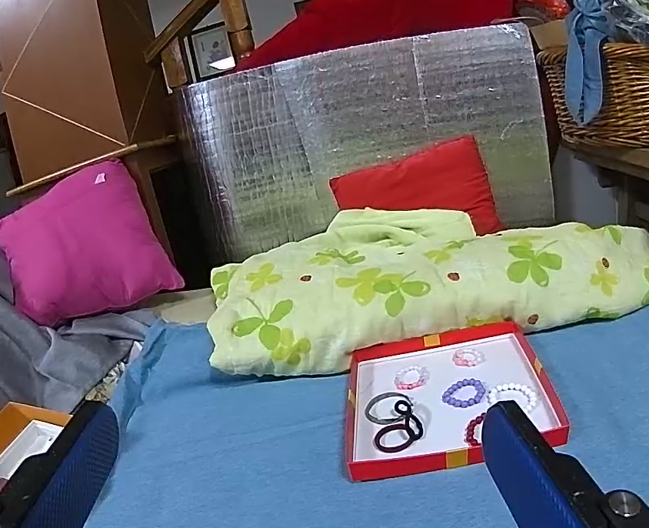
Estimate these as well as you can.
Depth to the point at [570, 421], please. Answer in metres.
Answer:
Approximately 0.508 m.
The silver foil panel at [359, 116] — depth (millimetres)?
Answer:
Approximately 1229 mm.
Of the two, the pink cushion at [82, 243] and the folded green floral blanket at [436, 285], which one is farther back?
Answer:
The pink cushion.
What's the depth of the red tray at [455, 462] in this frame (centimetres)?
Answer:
Approximately 49.0 cm.
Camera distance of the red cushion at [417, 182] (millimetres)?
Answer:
Approximately 1202 mm.
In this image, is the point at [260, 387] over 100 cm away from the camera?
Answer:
No.
